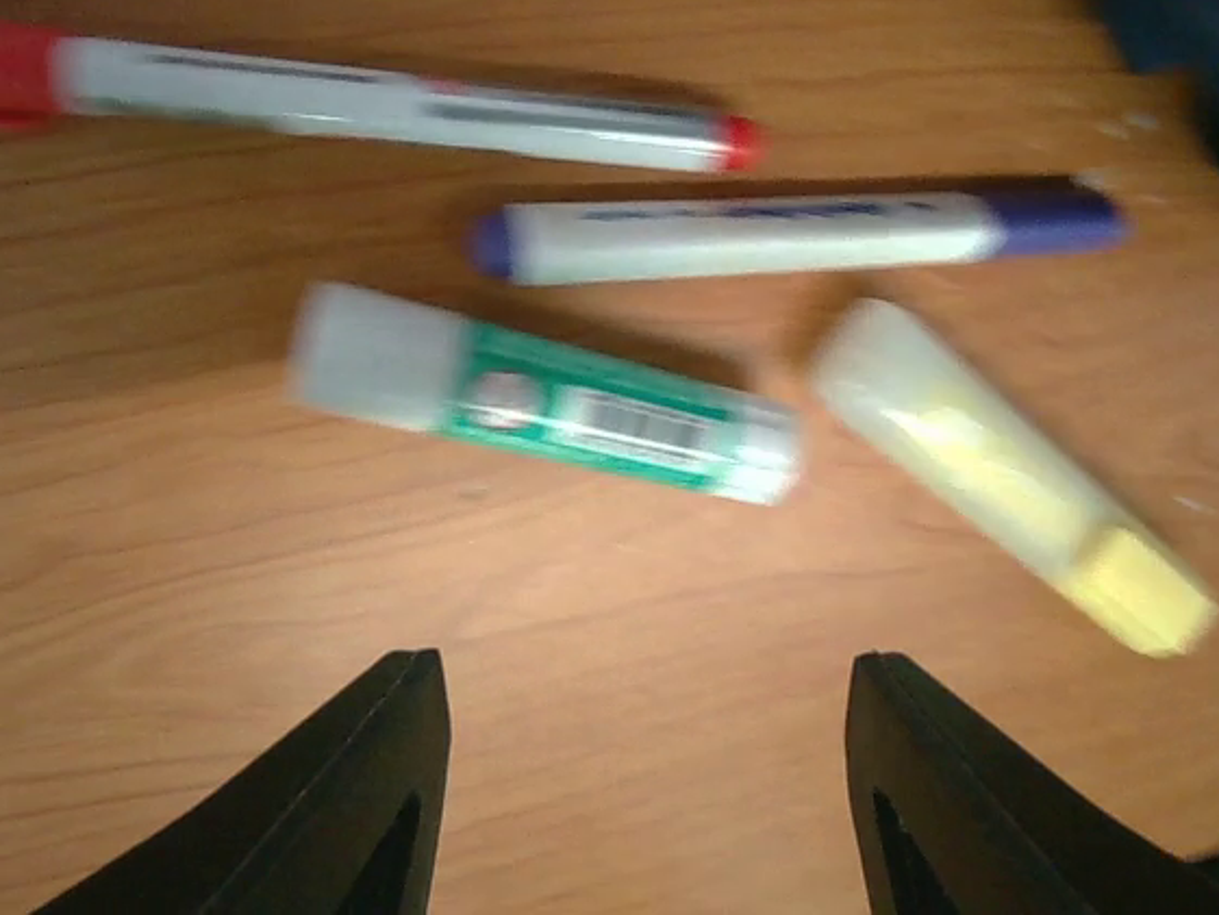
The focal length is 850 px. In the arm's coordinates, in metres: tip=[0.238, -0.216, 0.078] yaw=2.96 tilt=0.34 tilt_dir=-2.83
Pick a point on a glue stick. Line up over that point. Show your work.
Glue stick: at (546, 400)
Going straight down, the gripper lands at: (542, 492)
Error right in the picture ≈ -0.002 m
Error up in the picture ≈ 0.023 m
Picture right, in the arm's axes = (cos(yaw), sin(yaw)) = (cos(2.96), sin(2.96)) = (-0.984, 0.181)
Picture up, in the arm's axes = (-sin(yaw), cos(yaw)) = (-0.181, -0.984)
Move = error right × picture right + error up × picture up = -0.002 × (-0.984, 0.181) + 0.023 × (-0.181, -0.984) = (-0.002, -0.023) m
Target = tip + move = (0.238, -0.216) + (-0.002, -0.023) = (0.236, -0.239) m
Distance to move = √((-0.002)² + (-0.023)²) = 0.023 m
Lined up before the move (within 0.02 m)? 0.023 ≥ 0.02, so no
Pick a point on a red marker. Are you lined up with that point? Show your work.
Red marker: at (394, 101)
Going straight down, the gripper lands at: (542, 492)
Error right in the picture ≈ -0.021 m
Error up in the picture ≈ 0.067 m
Picture right, in the arm's axes = (cos(yaw), sin(yaw)) = (cos(2.96), sin(2.96)) = (-0.984, 0.181)
Picture up, in the arm's axes = (-sin(yaw), cos(yaw)) = (-0.181, -0.984)
Move = error right × picture right + error up × picture up = -0.021 × (-0.984, 0.181) + 0.067 × (-0.181, -0.984) = (0.009, -0.070) m
Target = tip + move = (0.238, -0.216) + (0.009, -0.070) = (0.247, -0.286) m
Distance to move = √(0.009² + (-0.070)²) = 0.071 m
Lined up (within 0.02 m)? 0.071 ≥ 0.02, so no
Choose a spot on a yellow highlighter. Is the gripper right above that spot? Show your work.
Yellow highlighter: at (1000, 470)
Going straight down, the gripper lands at: (542, 492)
Error right in the picture ≈ 0.087 m
Error up in the picture ≈ 0.000 m
Picture right, in the arm's axes = (cos(yaw), sin(yaw)) = (cos(2.96), sin(2.96)) = (-0.984, 0.181)
Picture up, in the arm's axes = (-sin(yaw), cos(yaw)) = (-0.181, -0.984)
Move = error right × picture right + error up × picture up = 0.087 × (-0.984, 0.181) + 0.000 × (-0.181, -0.984) = (-0.086, 0.016) m
Target = tip + move = (0.238, -0.216) + (-0.086, 0.016) = (0.152, -0.200) m
Distance to move = √((-0.086)² + 0.016²) = 0.087 m
Lined up (within 0.02 m)? 0.087 ≥ 0.02, so no
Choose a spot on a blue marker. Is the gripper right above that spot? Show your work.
Blue marker: at (794, 231)
Going straight down, the gripper lands at: (542, 492)
Error right in the picture ≈ 0.043 m
Error up in the picture ≈ 0.047 m
Picture right, in the arm's axes = (cos(yaw), sin(yaw)) = (cos(2.96), sin(2.96)) = (-0.984, 0.181)
Picture up, in the arm's axes = (-sin(yaw), cos(yaw)) = (-0.181, -0.984)
Move = error right × picture right + error up × picture up = 0.043 × (-0.984, 0.181) + 0.047 × (-0.181, -0.984) = (-0.051, -0.038) m
Target = tip + move = (0.238, -0.216) + (-0.051, -0.038) = (0.187, -0.254) m
Distance to move = √((-0.051)² + (-0.038)²) = 0.064 m
Lined up (within 0.02 m)? 0.064 ≥ 0.02, so no
